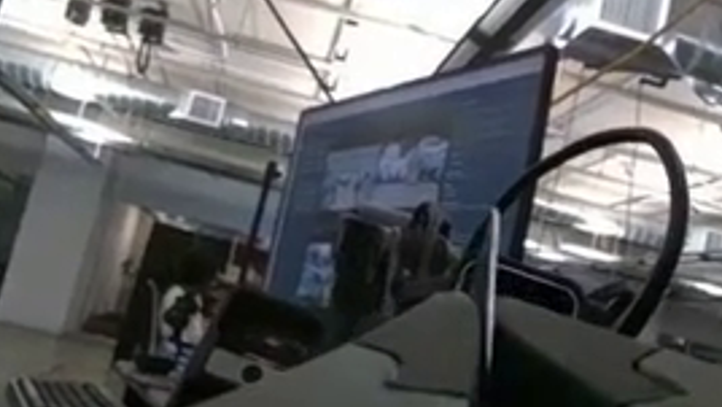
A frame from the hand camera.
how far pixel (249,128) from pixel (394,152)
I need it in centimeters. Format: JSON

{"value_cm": 407.0}

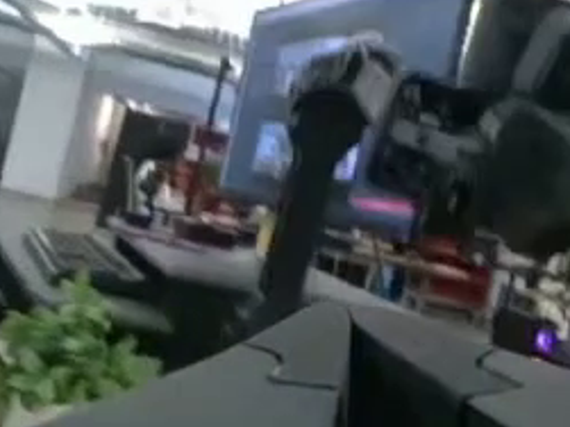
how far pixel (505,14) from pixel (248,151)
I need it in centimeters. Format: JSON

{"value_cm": 112.5}

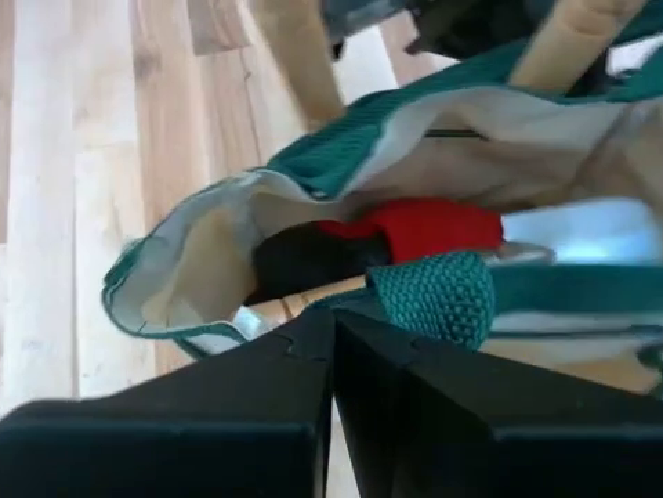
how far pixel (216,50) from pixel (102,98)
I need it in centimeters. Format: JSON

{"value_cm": 8.6}

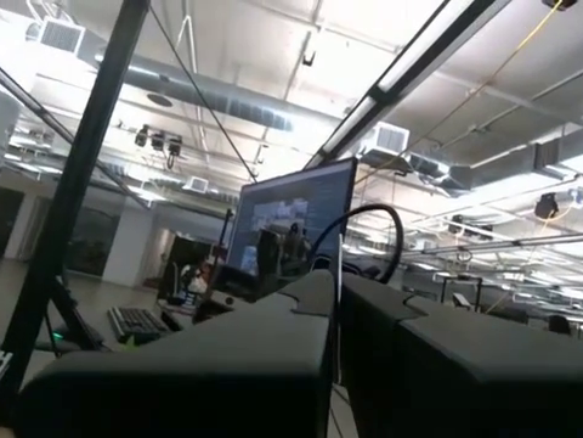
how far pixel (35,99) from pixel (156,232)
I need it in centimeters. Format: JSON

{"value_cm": 189.7}

